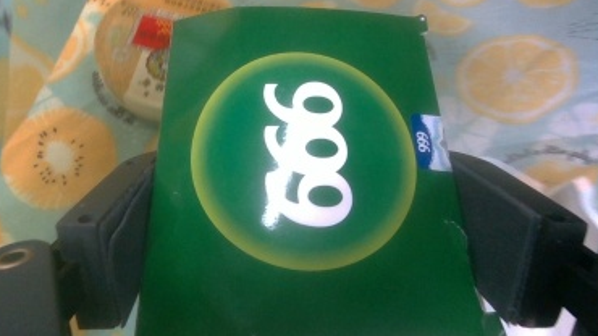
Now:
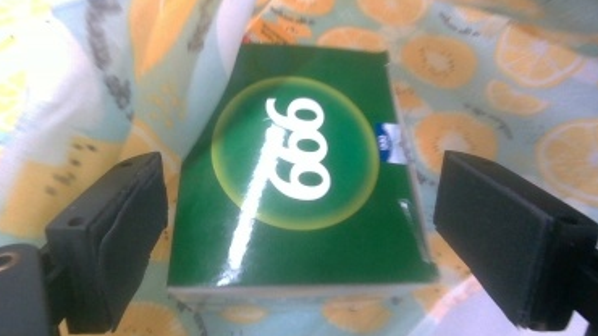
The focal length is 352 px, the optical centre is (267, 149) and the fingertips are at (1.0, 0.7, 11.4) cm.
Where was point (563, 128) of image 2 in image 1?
[483, 47]
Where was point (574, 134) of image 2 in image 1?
[493, 53]
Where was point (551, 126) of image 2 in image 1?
[473, 46]
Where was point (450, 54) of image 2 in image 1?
out of view
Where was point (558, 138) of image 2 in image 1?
[478, 57]
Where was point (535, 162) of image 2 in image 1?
[456, 83]
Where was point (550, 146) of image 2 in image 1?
[470, 66]
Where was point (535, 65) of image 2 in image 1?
out of view
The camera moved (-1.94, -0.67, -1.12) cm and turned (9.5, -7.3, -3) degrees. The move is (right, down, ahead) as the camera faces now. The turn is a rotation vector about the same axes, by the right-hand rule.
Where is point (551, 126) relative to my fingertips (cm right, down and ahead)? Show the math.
In image 1: (473, 46)
Lens distortion: small, but there's too little parallax to triangulate reliably
Estimated depth ≈ 20.6 cm
Right of the camera ≈ 16.9 cm
Down from the camera ≈ -1.3 cm
Offset = (right, down, depth) − fingertips = (16.9, -1.3, 20.6) − (1.0, 0.7, 11.4) = (15.9, -2.0, 9.2) cm
Between the fingers? no
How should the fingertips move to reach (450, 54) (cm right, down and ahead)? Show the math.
In image 1: out of view, so can't triangulate
Estimated depth ≈ 24.3 cm
Right of the camera = (x − centre x) × depth ÷ focal length = (450 − 267) × 24.3 ÷ 352 = 12.6 cm
Down from the camera = (y − centre y) × depth ÷ focal length = (54 − 149) × 24.3 ÷ 352 = -6.6 cm
Offset = (right, down, depth) − fingertips = (12.6, -6.6, 24.3) − (1.0, 0.7, 11.4) = (11.6, -7.3, 12.9) cm
Between the fingers? no
